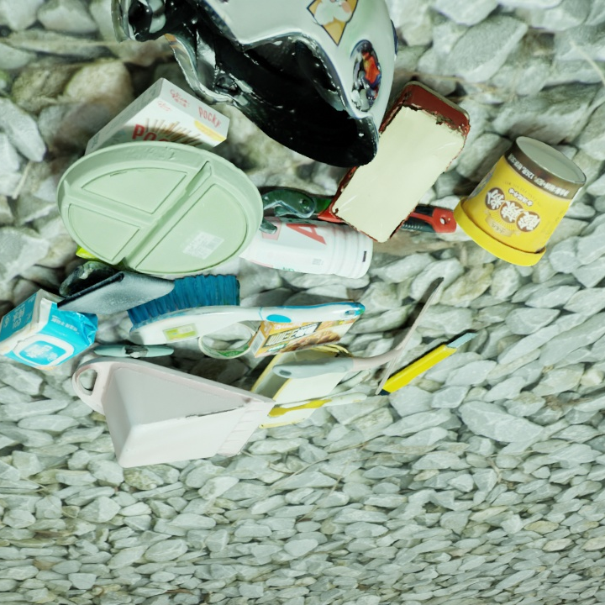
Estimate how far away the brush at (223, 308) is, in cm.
100.9
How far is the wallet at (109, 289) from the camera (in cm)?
97.4
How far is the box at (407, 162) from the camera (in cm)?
86.1
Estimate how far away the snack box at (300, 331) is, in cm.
108.4
